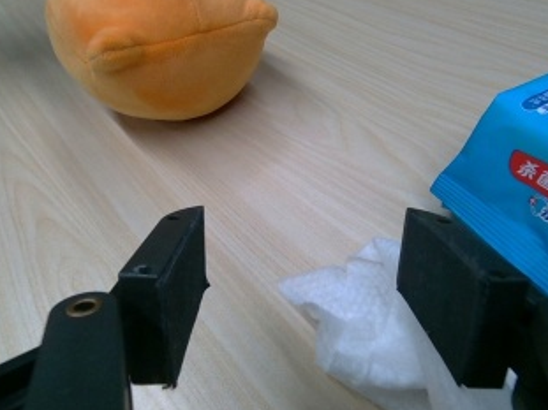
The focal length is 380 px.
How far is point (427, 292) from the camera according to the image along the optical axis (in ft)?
0.29

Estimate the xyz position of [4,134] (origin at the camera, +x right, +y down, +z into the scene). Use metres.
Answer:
(-0.200, -0.052, 0.277)

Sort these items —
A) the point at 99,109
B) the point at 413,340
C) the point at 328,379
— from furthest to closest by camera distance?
the point at 99,109, the point at 328,379, the point at 413,340

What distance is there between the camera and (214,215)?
20.9 cm

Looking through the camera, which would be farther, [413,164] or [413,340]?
[413,164]

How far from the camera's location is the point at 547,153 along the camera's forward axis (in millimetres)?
141

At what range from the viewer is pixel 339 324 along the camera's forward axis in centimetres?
14.1

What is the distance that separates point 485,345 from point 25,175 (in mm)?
271

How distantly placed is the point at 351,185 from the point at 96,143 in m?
0.17

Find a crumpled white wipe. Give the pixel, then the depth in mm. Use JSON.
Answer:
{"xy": [360, 319], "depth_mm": 141}

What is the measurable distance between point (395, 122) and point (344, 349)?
0.16 meters

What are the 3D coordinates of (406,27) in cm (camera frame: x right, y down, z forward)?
(11.2, -15.1, 32.5)

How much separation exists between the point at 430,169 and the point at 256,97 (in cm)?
13.1

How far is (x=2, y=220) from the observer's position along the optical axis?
0.22m

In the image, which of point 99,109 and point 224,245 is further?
point 99,109

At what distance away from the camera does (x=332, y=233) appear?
0.20 m

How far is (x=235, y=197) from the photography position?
21.6 centimetres

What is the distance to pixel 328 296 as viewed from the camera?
152mm
